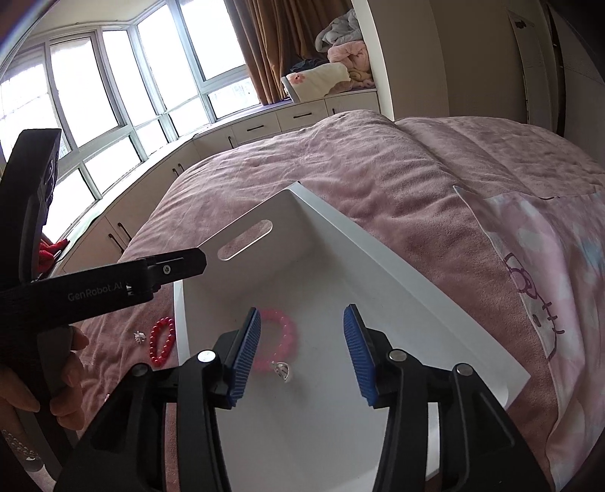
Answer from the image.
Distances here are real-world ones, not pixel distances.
**Question:** How far apart, point to point, are the spot at pixel (387, 144) and the spot at pixel (300, 53)? No need to be exact.
**Answer:** 175 centimetres

**Question:** Tell me the distance between the camera and the spot at pixel (387, 144). No need to be exact.
**Answer:** 40 centimetres

**Question:** Out of the spot at pixel (185, 254) and the spot at pixel (455, 220), which is closer in?
**Answer:** the spot at pixel (185, 254)

**Question:** So how far away from us is the spot at pixel (477, 309) in this picture? No need to be exact.
**Answer:** 16 centimetres

